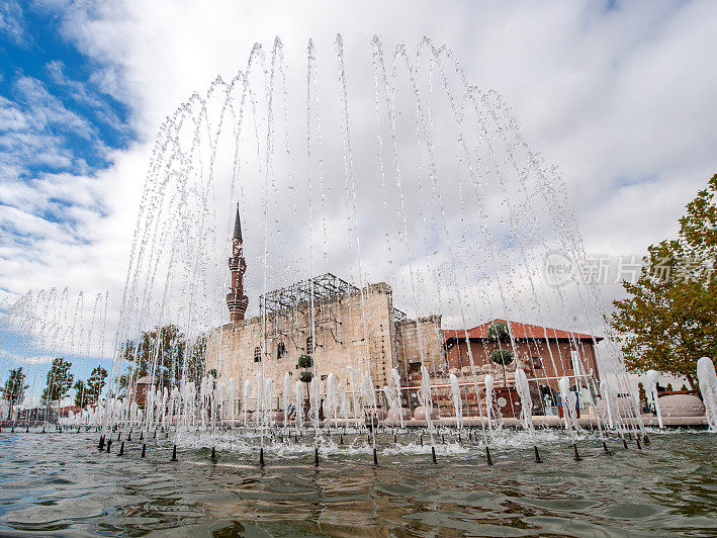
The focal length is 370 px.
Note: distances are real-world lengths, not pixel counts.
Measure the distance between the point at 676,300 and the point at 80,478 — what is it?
57.3ft

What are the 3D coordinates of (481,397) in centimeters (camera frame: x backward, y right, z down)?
(-1647, 546, 574)

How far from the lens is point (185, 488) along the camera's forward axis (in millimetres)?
3647

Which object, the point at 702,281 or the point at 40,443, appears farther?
the point at 702,281

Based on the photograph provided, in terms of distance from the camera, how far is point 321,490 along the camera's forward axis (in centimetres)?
342

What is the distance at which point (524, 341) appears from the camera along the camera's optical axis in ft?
99.6

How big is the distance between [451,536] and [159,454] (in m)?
6.88

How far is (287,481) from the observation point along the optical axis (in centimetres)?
396

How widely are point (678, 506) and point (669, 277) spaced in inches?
618

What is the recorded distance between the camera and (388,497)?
3.11 metres

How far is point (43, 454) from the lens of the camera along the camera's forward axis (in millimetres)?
7297

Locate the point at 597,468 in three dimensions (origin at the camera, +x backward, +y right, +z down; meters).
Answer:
(-4.40, 2.84, 2.38)

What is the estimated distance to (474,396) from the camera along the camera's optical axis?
17237mm

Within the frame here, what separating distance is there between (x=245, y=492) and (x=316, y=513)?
3.62ft

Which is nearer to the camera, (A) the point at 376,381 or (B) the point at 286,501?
(B) the point at 286,501

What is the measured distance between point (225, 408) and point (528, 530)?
30970mm

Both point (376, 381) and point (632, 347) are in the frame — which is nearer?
point (632, 347)

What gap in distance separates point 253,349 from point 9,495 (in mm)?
26023

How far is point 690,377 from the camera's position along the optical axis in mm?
13725

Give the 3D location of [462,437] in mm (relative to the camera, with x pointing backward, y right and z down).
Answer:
(-9041, 2531, 4105)

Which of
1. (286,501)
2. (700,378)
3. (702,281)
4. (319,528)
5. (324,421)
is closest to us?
(319,528)

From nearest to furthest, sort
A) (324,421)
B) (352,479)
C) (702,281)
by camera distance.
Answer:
(352,479), (702,281), (324,421)

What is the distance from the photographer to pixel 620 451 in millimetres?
5919
